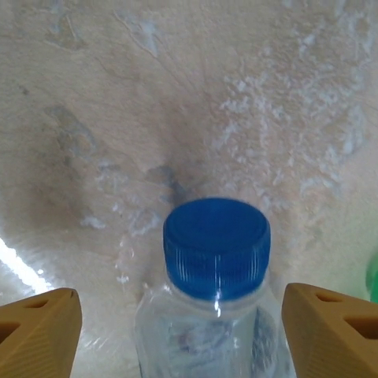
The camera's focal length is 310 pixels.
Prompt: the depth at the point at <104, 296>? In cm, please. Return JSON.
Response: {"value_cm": 12.3}

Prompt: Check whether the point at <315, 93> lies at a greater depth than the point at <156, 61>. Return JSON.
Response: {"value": true}

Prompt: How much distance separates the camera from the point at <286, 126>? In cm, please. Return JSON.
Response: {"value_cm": 11.7}

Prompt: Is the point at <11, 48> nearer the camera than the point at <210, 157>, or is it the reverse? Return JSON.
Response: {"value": "point at <11, 48>"}

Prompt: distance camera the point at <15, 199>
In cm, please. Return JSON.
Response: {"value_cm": 9.4}

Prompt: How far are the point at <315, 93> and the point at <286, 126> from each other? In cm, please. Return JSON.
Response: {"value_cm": 1.6}

